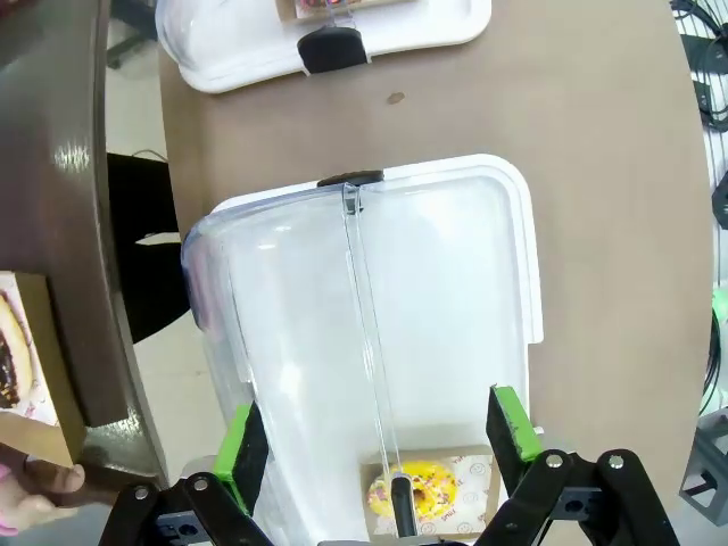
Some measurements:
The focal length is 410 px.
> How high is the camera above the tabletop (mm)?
386 millimeters.
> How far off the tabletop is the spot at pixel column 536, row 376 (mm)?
0 millimeters.
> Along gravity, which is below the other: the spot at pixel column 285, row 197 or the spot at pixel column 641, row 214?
The spot at pixel column 641, row 214.
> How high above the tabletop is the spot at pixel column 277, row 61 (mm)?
23 millimeters.
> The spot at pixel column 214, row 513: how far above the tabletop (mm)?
325 millimeters.
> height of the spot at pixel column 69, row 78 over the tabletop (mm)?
203 millimeters.
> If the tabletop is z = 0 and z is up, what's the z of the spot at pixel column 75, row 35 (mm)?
203 millimeters.
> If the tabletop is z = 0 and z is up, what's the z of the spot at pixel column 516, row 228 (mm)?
25 millimeters.
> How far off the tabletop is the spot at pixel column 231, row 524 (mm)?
328 millimeters.
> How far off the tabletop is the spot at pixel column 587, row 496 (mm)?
308 millimeters.
